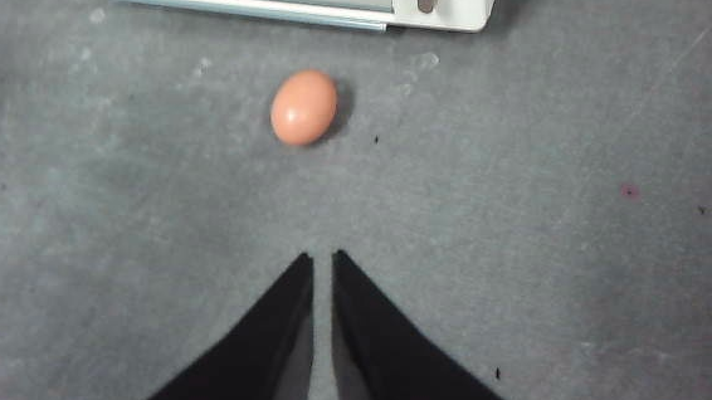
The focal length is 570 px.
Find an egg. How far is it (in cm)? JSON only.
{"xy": [305, 102], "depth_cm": 38.6}
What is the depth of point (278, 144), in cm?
41.7
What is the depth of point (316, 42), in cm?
46.0
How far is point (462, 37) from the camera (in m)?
0.426
